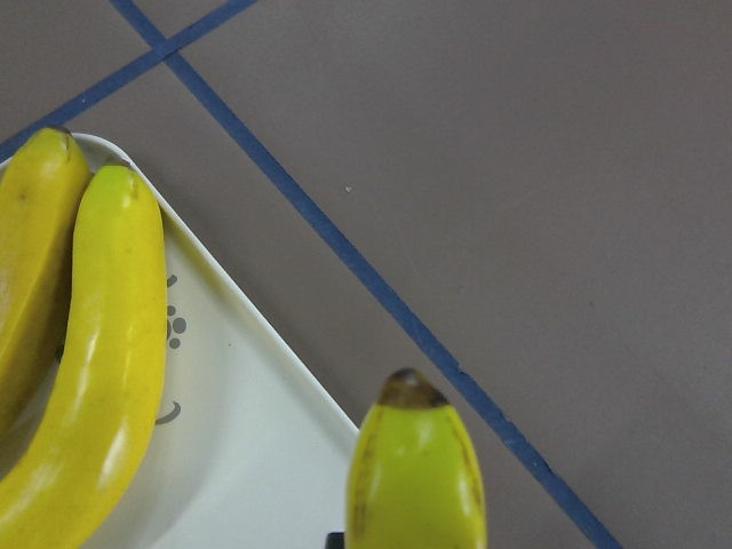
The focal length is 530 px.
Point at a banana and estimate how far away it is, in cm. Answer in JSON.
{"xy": [415, 496], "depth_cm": 11.9}
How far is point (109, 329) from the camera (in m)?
0.220
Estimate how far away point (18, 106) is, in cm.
27.9
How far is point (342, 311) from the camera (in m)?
0.269
